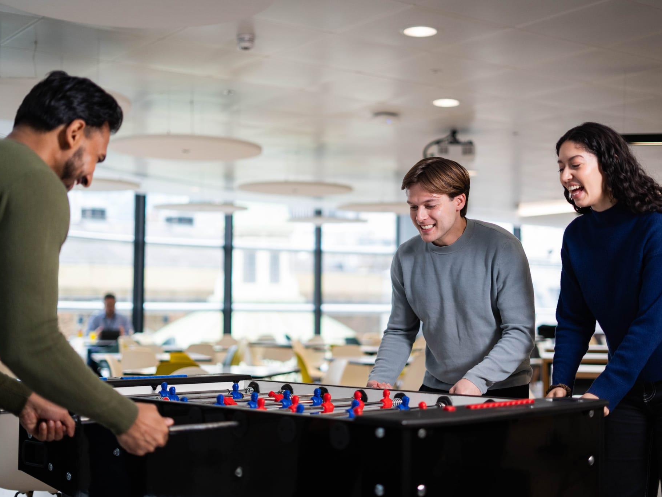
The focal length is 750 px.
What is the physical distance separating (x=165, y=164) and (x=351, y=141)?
3079 mm

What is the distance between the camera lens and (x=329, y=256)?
16863 mm

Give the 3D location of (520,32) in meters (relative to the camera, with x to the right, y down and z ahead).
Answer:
(1.41, -1.60, 5.54)

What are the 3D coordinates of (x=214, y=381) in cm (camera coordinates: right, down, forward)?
(-51, 58, 333)

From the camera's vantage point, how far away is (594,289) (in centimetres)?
253

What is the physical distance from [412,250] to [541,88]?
4.49m

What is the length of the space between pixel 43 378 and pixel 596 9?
4590 millimetres

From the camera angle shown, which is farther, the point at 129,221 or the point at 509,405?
the point at 129,221

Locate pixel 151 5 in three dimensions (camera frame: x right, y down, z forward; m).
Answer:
(-0.93, -1.27, 3.94)

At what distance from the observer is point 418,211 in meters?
2.86

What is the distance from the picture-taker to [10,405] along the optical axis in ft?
7.23

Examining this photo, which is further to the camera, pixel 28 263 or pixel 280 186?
pixel 280 186

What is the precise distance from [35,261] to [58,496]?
70.4 inches

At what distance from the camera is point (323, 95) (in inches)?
290

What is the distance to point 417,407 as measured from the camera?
8.08 ft

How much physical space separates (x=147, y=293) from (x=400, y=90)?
339 inches

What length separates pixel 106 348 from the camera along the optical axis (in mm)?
10801

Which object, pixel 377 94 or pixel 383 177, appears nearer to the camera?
pixel 377 94

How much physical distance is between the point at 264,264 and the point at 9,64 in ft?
31.6

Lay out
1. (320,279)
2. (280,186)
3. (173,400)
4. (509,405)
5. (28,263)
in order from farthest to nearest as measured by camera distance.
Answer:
(320,279)
(280,186)
(173,400)
(509,405)
(28,263)

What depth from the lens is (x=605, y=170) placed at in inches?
96.0

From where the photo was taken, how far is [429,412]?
1.86 meters

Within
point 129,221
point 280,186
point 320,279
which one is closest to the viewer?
point 280,186
